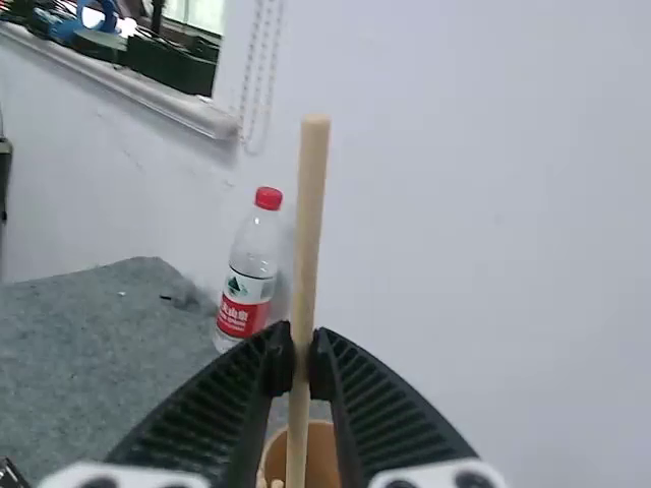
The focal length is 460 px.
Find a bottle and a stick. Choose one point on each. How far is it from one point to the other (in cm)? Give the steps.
Bottle: pixel (242, 314), depth ≈ 59.8 cm
Stick: pixel (301, 332), depth ≈ 12.6 cm
Gap in the image plane ≈ 12.0 cm
Depth gap = 59.8 - 12.6 = 47.2 cm
Distance = √(gap in the image plane² + depth gap²) = √(12.0² + 47.2²) = 48.7 cm
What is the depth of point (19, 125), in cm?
105.1
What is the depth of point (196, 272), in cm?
75.8
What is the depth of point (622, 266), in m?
0.416
